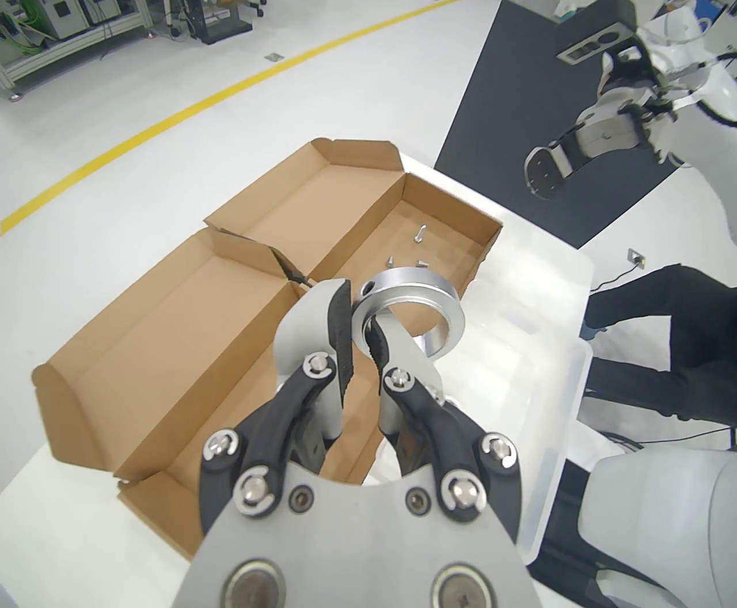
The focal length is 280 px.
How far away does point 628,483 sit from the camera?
35.8cm

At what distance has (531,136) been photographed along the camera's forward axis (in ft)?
3.215

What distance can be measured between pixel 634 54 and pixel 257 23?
11.169ft

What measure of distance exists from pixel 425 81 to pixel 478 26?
1.919 m

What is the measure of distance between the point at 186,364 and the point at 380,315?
1.117 ft

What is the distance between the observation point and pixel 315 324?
0.097 m

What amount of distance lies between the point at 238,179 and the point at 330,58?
1636 millimetres

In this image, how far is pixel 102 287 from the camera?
1.143 meters

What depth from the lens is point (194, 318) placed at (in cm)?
40.7

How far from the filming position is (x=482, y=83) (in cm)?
94.6

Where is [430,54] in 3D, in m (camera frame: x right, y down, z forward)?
(0.692, -2.460, 2.532)

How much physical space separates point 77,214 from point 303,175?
145.5cm

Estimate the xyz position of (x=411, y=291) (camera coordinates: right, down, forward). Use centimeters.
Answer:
(2.1, -0.7, 11.1)

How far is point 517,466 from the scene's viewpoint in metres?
0.069

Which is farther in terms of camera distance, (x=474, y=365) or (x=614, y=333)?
(x=614, y=333)

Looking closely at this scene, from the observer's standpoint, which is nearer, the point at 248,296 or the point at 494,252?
the point at 248,296

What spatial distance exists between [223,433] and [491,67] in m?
1.287

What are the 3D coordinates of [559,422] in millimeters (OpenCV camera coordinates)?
(265, 151, 352)

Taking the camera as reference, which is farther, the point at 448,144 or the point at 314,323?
the point at 448,144

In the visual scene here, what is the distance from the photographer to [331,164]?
0.629m

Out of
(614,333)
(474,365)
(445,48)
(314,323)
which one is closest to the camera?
(314,323)

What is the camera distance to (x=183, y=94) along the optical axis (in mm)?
1763

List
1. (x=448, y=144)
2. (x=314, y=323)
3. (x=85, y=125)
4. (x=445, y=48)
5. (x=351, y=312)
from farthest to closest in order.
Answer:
(x=445, y=48)
(x=85, y=125)
(x=448, y=144)
(x=351, y=312)
(x=314, y=323)
